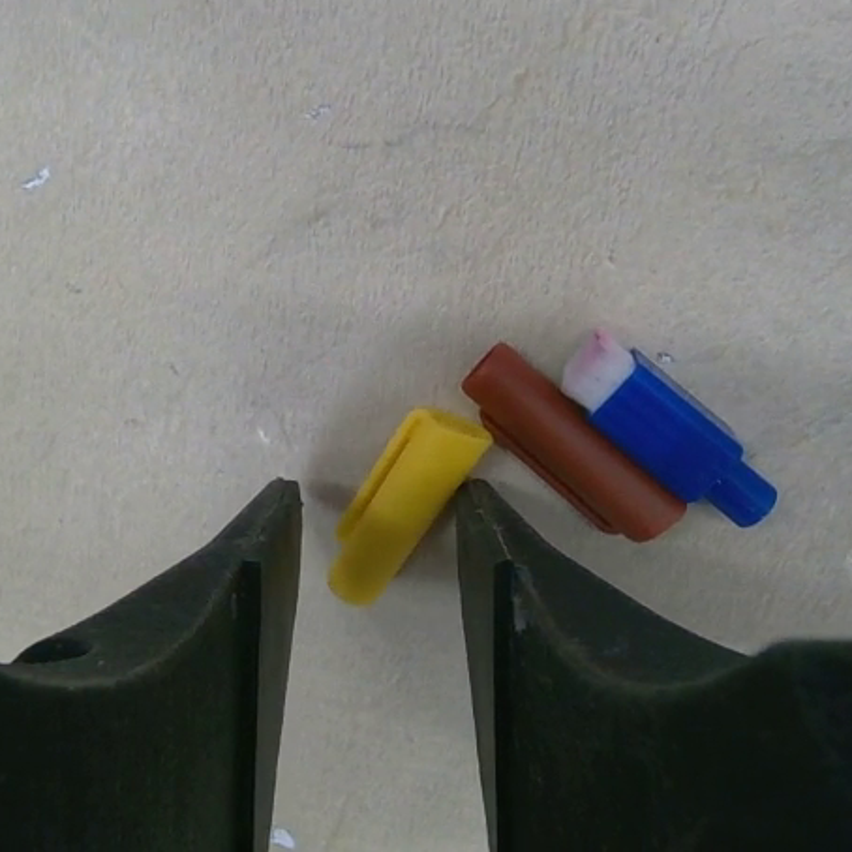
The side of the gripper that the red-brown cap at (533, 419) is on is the right.
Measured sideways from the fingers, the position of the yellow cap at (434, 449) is 1.0 cm right.
